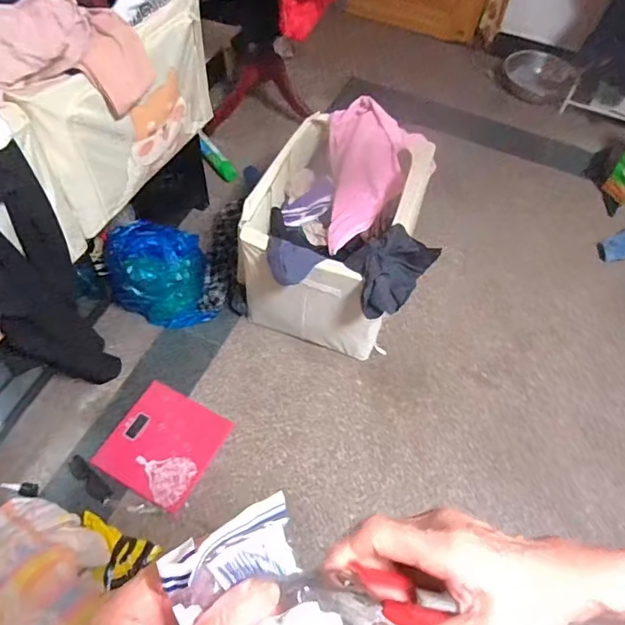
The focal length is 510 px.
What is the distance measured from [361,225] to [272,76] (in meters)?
0.865

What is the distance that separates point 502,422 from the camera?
1511 mm

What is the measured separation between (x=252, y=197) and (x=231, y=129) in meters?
0.835

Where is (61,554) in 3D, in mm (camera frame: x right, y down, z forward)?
(-510, 490, 1025)

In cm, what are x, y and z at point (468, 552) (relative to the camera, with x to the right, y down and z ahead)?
(8.7, 13.4, 28.2)

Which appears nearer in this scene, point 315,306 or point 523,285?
point 315,306

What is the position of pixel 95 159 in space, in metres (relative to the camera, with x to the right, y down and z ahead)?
(-0.504, -0.356, 1.173)

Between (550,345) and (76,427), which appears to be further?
(550,345)

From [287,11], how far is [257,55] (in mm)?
291

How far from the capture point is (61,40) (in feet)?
3.229

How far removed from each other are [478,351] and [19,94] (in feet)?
4.646

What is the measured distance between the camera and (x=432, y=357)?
1637 millimetres

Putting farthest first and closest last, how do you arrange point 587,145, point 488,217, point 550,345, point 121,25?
point 587,145, point 488,217, point 550,345, point 121,25

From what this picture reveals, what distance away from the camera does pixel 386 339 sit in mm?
1628

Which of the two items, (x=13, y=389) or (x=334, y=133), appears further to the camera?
(x=334, y=133)

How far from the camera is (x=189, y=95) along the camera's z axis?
1.417m

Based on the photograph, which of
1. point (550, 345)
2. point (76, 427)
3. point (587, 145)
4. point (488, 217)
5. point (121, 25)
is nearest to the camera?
point (121, 25)

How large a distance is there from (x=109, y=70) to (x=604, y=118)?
6.623 feet

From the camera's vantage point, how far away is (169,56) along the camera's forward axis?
50.00 inches

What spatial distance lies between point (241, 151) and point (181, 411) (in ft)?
3.979

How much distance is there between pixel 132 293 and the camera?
1519mm

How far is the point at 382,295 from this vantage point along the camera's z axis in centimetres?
127.0

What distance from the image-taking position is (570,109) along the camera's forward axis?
7.422 feet
